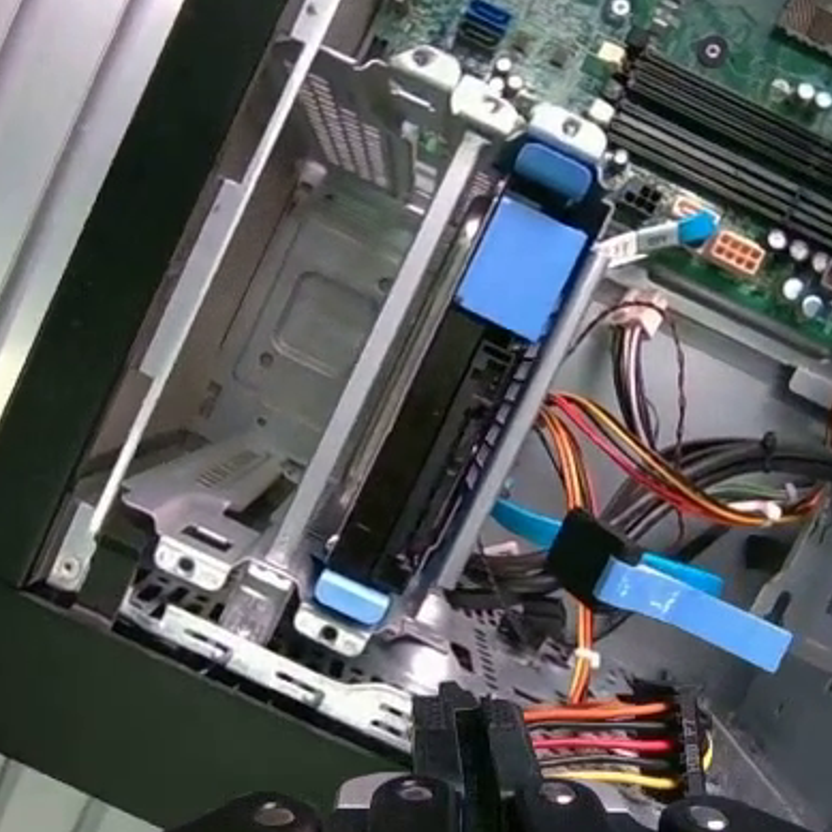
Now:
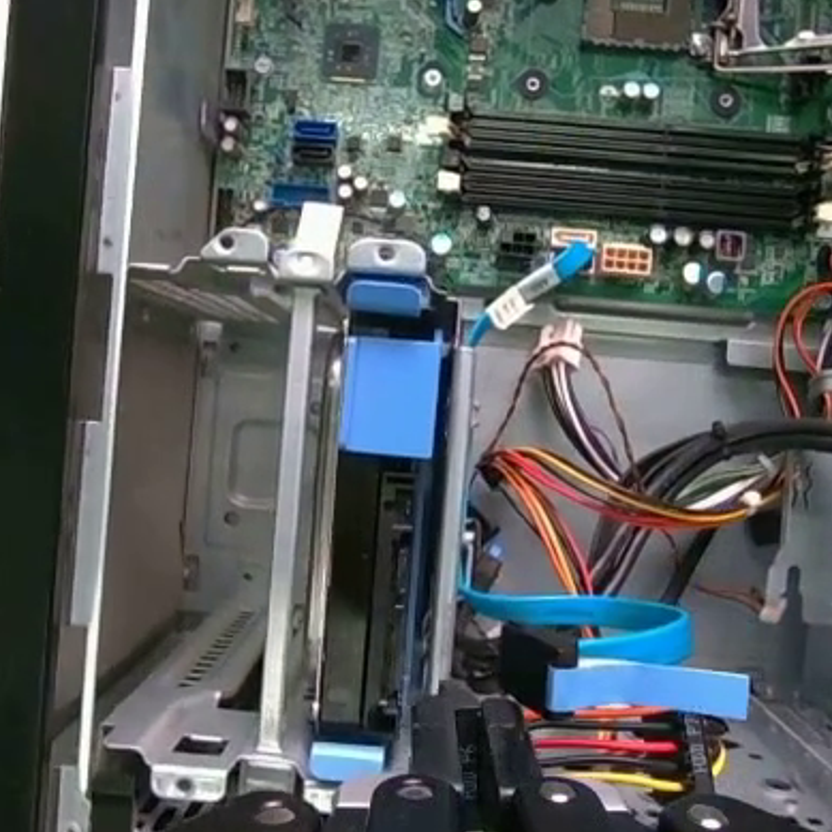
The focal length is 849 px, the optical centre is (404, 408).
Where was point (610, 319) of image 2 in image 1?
[694, 306]
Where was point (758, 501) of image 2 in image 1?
[777, 517]
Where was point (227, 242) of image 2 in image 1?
[420, 59]
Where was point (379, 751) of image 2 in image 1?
[384, 598]
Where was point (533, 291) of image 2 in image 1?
[648, 244]
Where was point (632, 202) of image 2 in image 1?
[763, 200]
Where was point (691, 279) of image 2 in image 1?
[790, 294]
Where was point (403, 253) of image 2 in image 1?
[585, 134]
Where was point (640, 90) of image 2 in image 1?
[813, 96]
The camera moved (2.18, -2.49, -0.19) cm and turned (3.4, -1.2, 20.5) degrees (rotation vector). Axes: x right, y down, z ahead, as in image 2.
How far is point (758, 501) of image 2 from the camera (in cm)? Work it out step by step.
In image 1: (777, 517)
Lens distortion: small
Without the rotation = (777, 517) rotated by (-3.4, 1.2, -20.5) degrees = (824, 426)
Parallax in y = 426 − 501 = -75 px
Pixels from centre = 426 − 408 = 18 px
Depth = (focal length × move down − pixels from centre × move ahead) ÷ parallax = (849 × (-2.49) − 18 × (-0.19)) ÷ (-75) = (-2114.01 − (-3.42)) ÷ (-75) = -2110.59 ÷ (-75) = 28.1 cm
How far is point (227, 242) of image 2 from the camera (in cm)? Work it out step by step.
In image 1: (420, 59)
Lens distortion: small
Without the rotation = (420, 59) rotated by (-3.4, 1.2, -20.5) degrees = (325, 129)
Parallax in y = 129 − 242 = -113 px
Pixels from centre = 129 − 408 = -279 px
Depth = (focal length × move down − pixels from centre × move ahead) ÷ parallax = (849 × (-2.49) − (-279) × (-0.19)) ÷ (-113) = (-2114.01 − 53.01) ÷ (-113) = -2167.02 ÷ (-113) = 19.2 cm
